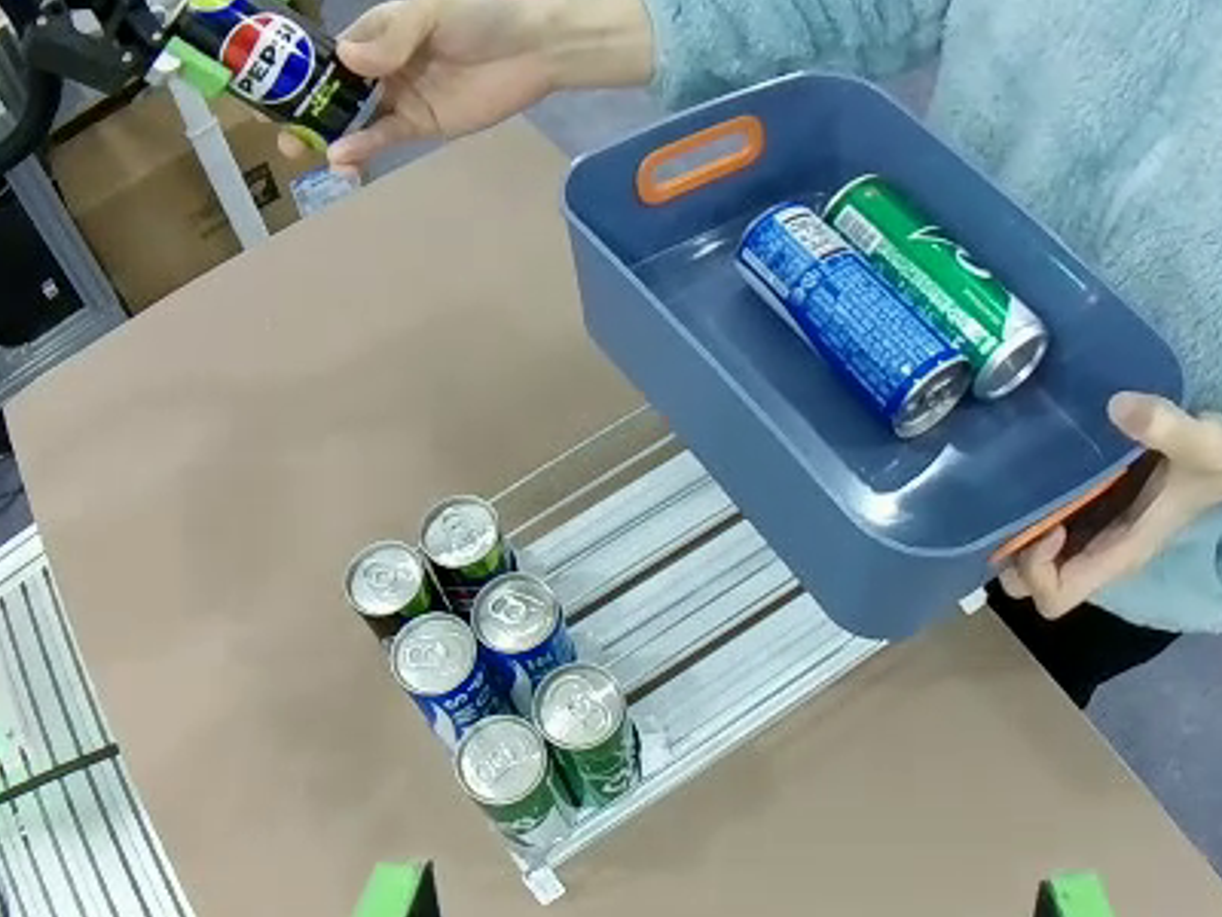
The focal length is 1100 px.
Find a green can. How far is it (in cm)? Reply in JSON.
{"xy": [951, 288], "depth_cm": 52.7}
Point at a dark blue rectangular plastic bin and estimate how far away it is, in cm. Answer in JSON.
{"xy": [695, 178], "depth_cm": 57.4}
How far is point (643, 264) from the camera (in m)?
0.593
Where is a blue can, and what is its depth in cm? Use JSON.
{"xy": [911, 377], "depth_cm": 50.8}
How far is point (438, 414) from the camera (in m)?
0.873
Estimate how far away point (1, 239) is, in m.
1.839
